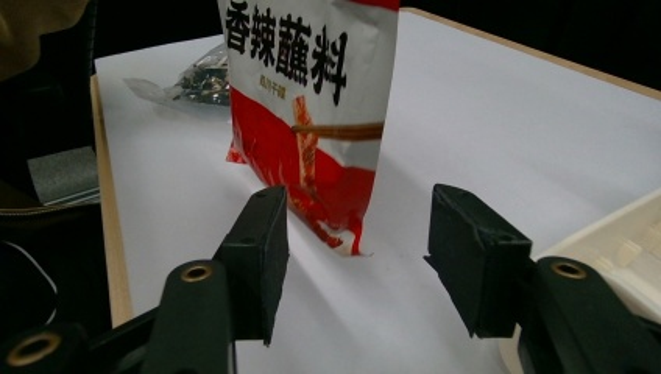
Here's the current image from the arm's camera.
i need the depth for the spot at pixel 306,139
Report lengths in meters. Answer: 0.166 meters.
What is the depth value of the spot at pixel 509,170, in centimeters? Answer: 27.1 centimeters.
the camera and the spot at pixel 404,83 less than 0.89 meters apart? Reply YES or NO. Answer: YES.
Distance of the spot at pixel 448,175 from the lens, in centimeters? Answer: 26.9 centimeters.
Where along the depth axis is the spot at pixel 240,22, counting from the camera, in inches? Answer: 7.3 inches.
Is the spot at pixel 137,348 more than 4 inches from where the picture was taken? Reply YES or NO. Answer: NO.
